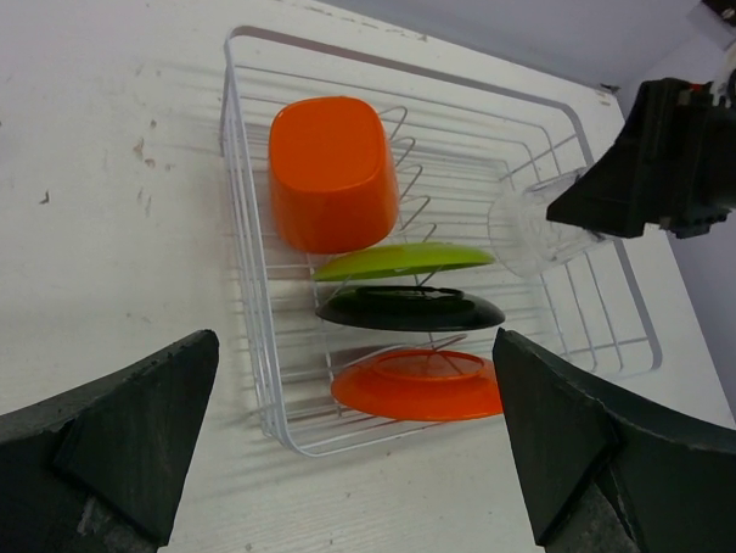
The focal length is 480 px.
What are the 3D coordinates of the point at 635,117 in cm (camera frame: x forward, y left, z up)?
(30.2, -17.3, 10.3)

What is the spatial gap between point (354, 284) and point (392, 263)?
0.287 ft

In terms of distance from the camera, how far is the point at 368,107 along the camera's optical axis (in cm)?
35.8

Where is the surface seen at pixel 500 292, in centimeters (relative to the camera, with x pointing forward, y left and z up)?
(55.1, -15.5, -1.9)

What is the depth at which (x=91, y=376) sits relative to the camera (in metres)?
0.331

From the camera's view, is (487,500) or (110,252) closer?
(110,252)

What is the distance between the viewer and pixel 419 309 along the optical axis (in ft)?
1.106

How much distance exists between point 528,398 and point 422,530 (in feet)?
1.172

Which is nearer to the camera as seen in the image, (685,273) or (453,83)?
(453,83)

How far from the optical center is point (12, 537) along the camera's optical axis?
0.071 meters

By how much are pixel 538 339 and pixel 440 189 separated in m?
0.211

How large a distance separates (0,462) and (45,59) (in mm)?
432

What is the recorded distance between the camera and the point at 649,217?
1.022 feet

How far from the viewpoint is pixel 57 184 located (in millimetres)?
361

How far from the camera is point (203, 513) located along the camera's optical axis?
13.28 inches

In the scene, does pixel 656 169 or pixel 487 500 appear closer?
pixel 656 169

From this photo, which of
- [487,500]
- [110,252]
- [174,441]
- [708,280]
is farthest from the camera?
[708,280]

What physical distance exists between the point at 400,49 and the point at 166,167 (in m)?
0.354

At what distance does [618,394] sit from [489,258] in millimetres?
273

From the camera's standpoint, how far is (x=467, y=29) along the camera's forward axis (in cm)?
67.0

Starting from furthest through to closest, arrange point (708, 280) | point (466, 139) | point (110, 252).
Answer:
point (708, 280) > point (466, 139) > point (110, 252)

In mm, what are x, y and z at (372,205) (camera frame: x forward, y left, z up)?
(358, -4, 53)

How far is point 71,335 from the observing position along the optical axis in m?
0.333
